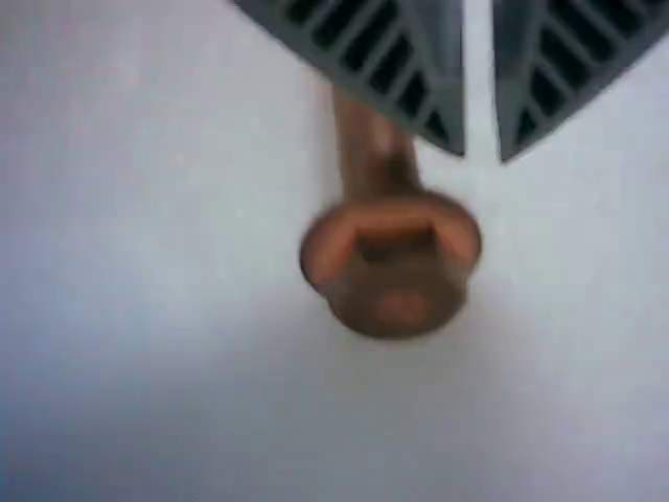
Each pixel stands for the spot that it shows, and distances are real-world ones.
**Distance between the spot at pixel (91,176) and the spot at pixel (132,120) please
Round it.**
roughly 3 centimetres

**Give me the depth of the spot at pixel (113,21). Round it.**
roughly 15 centimetres

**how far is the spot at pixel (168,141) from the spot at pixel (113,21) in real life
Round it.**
roughly 4 centimetres

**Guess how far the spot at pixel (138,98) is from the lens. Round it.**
roughly 16 centimetres

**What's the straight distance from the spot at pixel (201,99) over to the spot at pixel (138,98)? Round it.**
roughly 2 centimetres

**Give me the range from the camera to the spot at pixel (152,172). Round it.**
roughly 17 centimetres

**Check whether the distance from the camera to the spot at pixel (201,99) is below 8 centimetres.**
no

